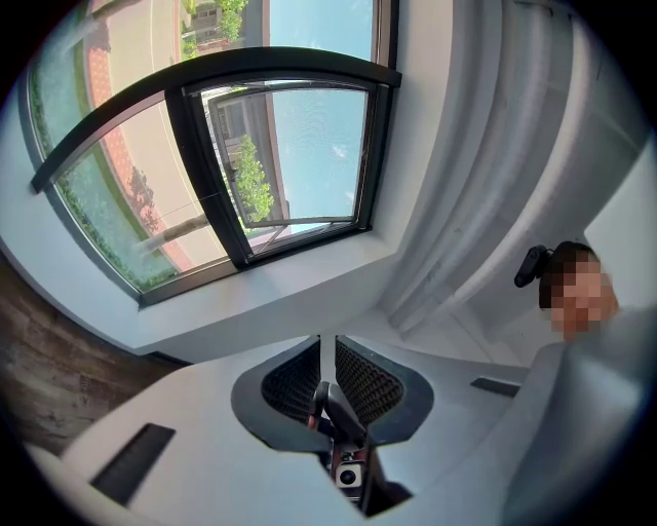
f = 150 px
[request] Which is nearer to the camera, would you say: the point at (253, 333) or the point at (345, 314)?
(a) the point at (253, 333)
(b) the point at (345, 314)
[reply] a
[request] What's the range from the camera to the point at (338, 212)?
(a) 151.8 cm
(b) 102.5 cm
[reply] b
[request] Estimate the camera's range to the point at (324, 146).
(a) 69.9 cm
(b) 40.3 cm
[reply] a
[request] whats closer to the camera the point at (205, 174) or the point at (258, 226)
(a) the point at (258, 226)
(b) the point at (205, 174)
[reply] b
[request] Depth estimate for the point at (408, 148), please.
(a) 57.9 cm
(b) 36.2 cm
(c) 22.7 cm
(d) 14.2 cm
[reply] a
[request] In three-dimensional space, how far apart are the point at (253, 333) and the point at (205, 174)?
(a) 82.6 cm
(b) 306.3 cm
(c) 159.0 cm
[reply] a
